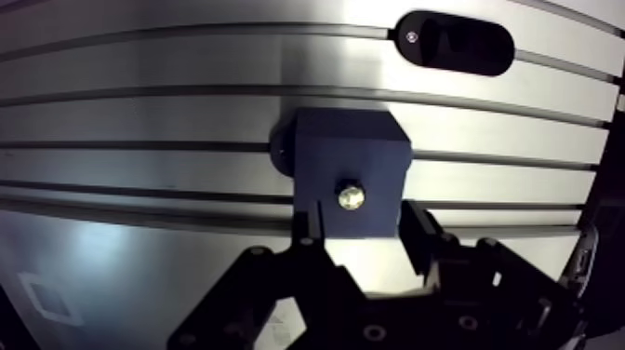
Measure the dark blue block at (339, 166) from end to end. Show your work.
Physical size ≈ 9.6 cm
Edge pixels: (337, 237), (342, 109)
Size in the image = √((342 − 337)² + (237 − 109)²) = 128 px
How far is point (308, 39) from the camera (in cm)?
25.8
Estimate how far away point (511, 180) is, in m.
0.304
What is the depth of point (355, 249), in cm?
33.6
